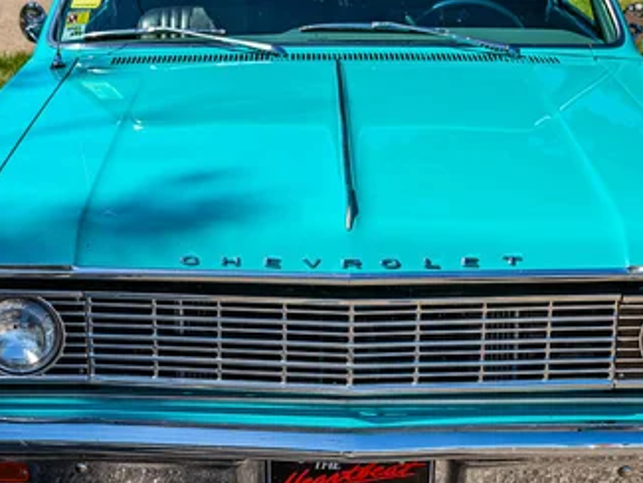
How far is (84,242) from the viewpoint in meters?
2.89

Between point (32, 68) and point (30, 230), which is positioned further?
point (32, 68)

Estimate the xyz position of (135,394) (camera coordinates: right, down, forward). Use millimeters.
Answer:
(-379, 312, 2933)

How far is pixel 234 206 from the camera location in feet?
9.86

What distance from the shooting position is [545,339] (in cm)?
288

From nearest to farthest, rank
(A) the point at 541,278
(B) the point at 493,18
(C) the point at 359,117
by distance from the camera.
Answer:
(A) the point at 541,278 → (C) the point at 359,117 → (B) the point at 493,18

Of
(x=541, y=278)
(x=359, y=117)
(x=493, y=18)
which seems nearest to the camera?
(x=541, y=278)

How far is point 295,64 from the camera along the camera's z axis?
395 centimetres

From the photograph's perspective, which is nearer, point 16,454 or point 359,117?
point 16,454

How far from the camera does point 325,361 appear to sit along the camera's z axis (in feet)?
9.47

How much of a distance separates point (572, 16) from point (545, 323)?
1.79m

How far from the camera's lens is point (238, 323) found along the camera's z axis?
287 cm

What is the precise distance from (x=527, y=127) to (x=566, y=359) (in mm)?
776

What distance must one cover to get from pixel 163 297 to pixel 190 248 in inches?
4.4

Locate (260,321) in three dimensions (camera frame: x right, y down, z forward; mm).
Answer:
(-122, 160, 2866)

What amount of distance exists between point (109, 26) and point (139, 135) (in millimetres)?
909

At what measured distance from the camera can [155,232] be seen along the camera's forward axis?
2927 mm

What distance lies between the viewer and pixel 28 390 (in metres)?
2.95

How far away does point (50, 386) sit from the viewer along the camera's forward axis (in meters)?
2.95

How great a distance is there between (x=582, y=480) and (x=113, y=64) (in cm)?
186

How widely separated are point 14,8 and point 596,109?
853 cm

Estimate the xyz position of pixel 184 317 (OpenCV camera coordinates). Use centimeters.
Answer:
(-27, 15, 288)

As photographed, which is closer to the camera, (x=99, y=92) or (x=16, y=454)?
(x=16, y=454)
